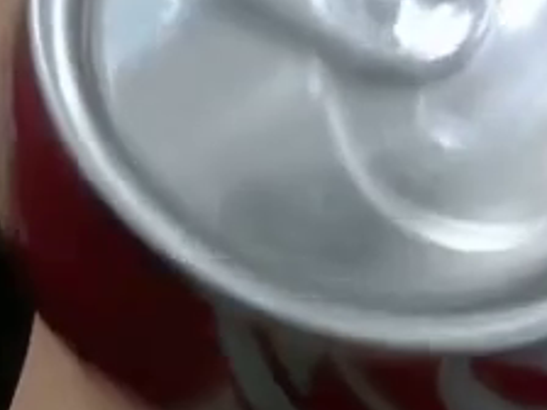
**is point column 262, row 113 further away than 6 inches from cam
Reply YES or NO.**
NO

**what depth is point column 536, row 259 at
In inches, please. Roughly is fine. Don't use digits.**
Three inches

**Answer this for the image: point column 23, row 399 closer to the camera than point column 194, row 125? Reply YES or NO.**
NO

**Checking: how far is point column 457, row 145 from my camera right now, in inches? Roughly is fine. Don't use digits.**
Three inches

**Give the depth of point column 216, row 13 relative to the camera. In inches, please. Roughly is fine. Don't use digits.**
Three inches

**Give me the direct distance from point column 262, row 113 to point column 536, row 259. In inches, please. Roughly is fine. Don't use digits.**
One inch

